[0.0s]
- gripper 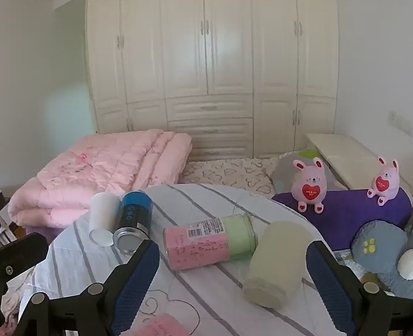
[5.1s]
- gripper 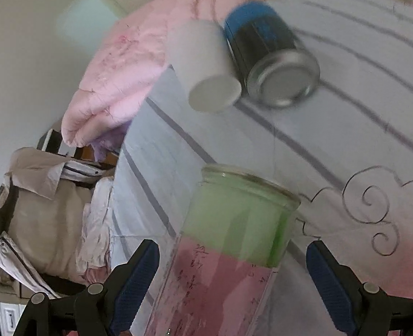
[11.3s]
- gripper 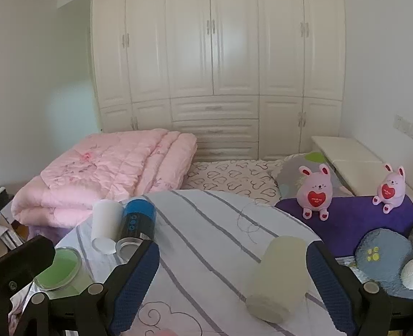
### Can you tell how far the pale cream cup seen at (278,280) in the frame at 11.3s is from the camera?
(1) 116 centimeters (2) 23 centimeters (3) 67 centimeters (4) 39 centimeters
2

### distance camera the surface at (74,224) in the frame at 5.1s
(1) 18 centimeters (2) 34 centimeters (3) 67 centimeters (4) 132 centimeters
3

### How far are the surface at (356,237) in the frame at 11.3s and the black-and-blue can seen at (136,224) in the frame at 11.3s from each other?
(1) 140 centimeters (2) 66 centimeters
2

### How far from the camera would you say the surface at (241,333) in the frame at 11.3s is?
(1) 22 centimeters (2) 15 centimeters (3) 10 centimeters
1

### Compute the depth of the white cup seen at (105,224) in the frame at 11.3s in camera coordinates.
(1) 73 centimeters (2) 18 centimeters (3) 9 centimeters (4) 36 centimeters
4

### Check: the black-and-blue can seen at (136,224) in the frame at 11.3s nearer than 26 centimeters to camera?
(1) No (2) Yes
1

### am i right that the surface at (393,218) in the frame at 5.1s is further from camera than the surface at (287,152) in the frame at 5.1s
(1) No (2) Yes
1

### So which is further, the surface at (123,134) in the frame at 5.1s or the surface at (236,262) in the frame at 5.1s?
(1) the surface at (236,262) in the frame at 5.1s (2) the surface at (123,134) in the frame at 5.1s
2

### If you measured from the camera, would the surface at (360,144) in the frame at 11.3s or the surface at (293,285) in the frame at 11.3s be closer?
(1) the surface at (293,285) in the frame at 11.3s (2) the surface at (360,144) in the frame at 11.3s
1

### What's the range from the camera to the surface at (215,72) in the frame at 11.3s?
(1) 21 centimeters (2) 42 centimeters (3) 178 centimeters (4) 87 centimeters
3

